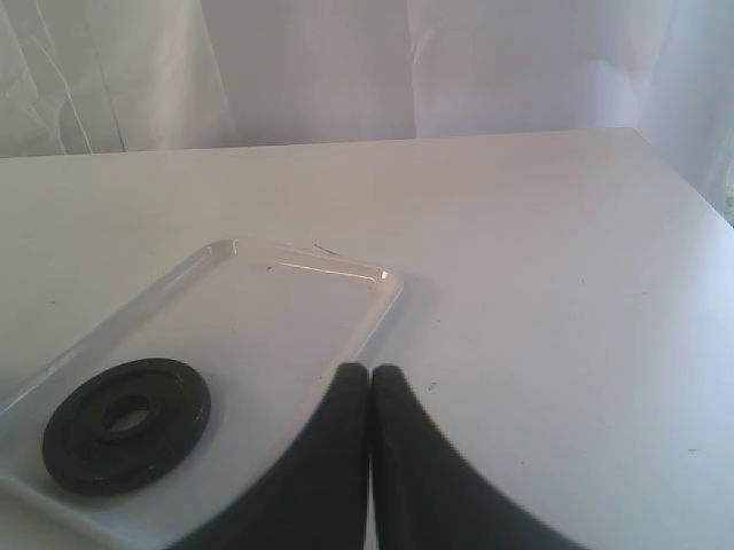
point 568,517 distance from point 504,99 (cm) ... 51.4
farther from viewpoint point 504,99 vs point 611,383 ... point 504,99
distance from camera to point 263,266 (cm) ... 48.3
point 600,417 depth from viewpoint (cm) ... 32.2
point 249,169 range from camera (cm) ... 66.0
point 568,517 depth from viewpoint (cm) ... 27.5
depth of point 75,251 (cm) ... 52.9
